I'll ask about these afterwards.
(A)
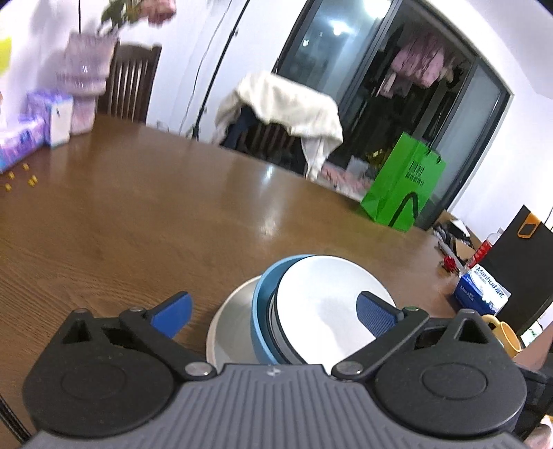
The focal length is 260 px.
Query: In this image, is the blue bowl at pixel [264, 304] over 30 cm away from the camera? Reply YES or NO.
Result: NO
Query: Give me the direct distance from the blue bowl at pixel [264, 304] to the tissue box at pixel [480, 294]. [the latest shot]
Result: It's about 58.3 cm.
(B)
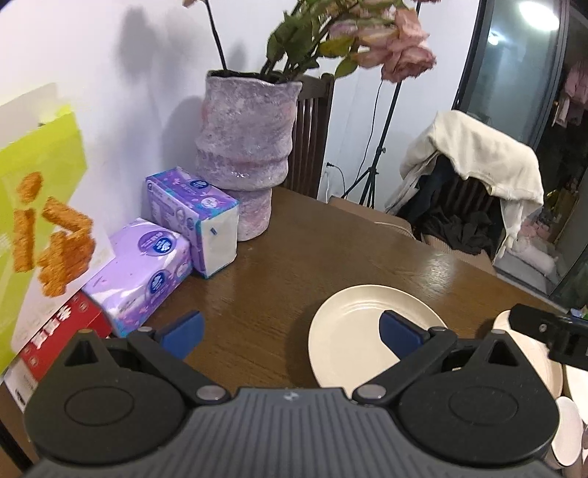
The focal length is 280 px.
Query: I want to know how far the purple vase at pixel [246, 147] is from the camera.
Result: 31.6 cm.
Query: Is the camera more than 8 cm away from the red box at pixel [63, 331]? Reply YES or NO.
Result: YES
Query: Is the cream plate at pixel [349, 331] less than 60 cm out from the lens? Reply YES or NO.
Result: YES
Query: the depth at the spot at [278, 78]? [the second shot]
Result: Its depth is about 28.5 cm.
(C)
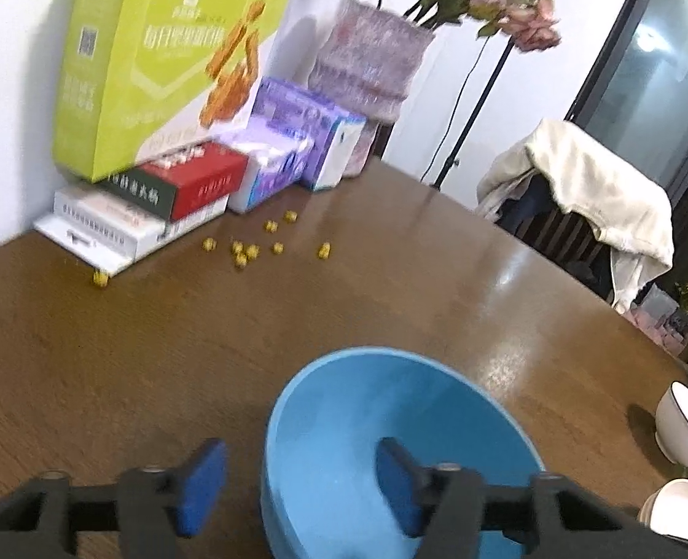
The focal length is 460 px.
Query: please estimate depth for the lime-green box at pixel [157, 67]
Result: I'd say 27.6 cm.
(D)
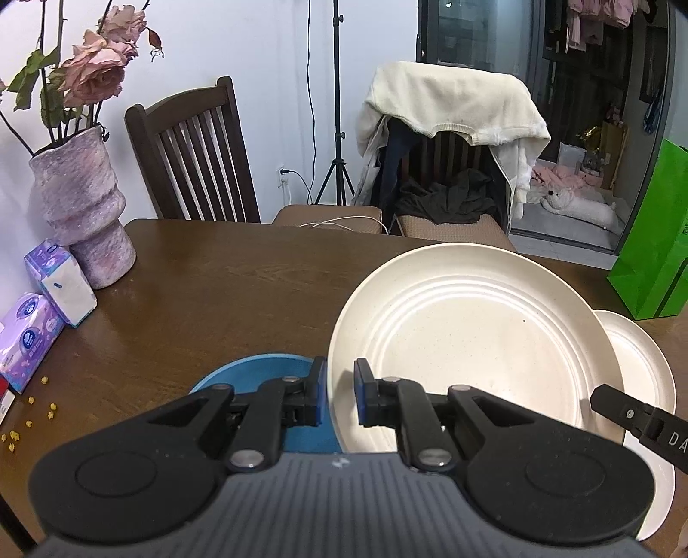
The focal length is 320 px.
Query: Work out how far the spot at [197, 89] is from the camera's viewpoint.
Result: It's about 70.0 cm away.
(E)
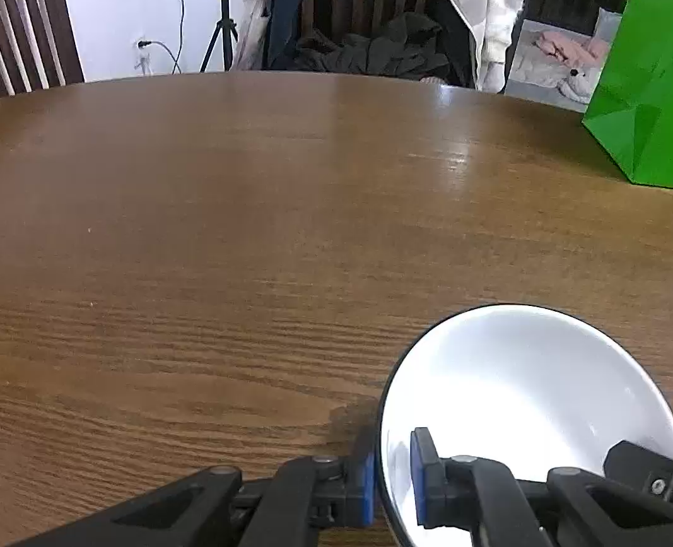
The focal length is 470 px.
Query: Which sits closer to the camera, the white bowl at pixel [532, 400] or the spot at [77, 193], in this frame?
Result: Pretty sure it's the white bowl at pixel [532, 400].
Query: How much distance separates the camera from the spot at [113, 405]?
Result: That's 19.9 cm.
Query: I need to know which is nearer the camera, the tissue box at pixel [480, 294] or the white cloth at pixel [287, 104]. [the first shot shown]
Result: The tissue box is nearer the lens.
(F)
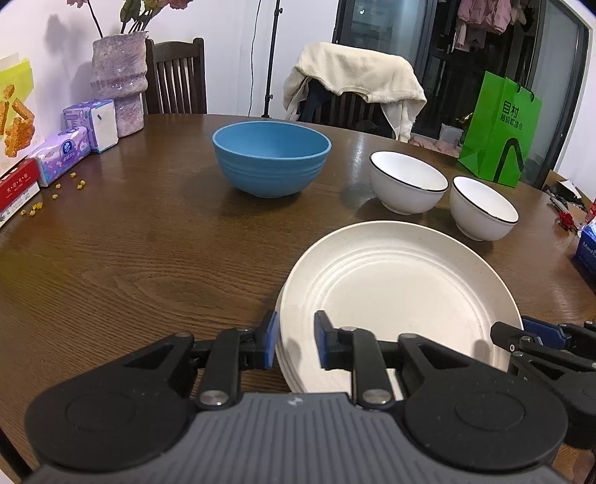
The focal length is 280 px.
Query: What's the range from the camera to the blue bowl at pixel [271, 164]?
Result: Roughly 27.8 cm.
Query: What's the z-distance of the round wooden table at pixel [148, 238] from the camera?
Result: Around 26.8 cm.
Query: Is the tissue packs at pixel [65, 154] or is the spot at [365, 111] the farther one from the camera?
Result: Farther: the spot at [365, 111]
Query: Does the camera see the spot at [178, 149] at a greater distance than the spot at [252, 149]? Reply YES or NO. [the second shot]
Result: YES
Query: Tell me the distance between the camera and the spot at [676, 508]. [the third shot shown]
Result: The spot at [676, 508] sits about 30.2 cm away.
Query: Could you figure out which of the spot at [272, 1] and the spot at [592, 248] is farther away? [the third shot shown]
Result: That would be the spot at [592, 248].
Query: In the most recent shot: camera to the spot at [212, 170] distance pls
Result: Roughly 39.9 cm.
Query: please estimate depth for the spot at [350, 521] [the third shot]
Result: Its depth is about 20.5 cm.
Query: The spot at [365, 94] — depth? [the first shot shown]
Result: It's 322.5 cm away.
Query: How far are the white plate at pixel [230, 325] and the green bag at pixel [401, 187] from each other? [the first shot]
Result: Roughly 63.6 cm.
